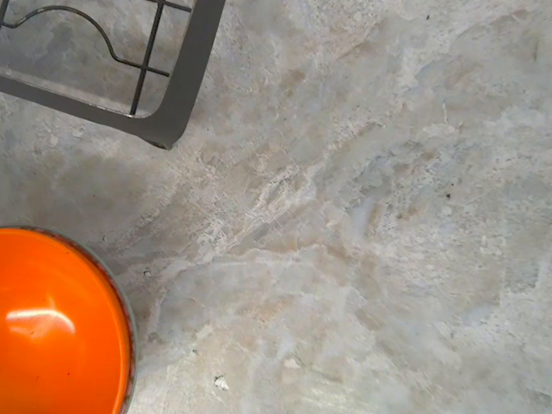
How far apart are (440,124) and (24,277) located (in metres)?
0.24

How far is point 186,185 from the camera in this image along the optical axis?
25.2cm

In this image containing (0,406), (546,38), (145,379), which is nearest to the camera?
(0,406)

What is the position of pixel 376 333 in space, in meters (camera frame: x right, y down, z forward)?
(0.056, 0.069, 0.251)

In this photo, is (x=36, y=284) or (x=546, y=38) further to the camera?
(x=546, y=38)

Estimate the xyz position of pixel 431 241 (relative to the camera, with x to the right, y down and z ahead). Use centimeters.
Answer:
(8.7, 1.9, 25.6)

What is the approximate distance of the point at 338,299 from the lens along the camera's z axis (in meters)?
0.25

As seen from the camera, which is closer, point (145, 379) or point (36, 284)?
point (36, 284)

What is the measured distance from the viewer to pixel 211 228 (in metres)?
0.25

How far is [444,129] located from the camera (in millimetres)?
260

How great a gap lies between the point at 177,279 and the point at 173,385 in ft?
0.19

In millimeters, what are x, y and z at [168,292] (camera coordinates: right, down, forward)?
(-66, 49, 247)

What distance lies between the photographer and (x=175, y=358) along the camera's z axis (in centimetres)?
24.5

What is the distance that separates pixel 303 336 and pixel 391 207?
0.287 feet

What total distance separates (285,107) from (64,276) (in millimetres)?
152

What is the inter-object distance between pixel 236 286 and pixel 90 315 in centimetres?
8.4

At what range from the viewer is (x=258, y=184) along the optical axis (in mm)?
253

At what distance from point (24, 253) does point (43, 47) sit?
0.13 m

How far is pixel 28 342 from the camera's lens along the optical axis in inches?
8.28

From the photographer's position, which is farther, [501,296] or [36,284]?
[501,296]

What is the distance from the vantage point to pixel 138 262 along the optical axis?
9.75 inches

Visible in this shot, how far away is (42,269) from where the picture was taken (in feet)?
0.65

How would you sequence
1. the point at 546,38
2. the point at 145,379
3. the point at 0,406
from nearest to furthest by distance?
the point at 0,406
the point at 145,379
the point at 546,38
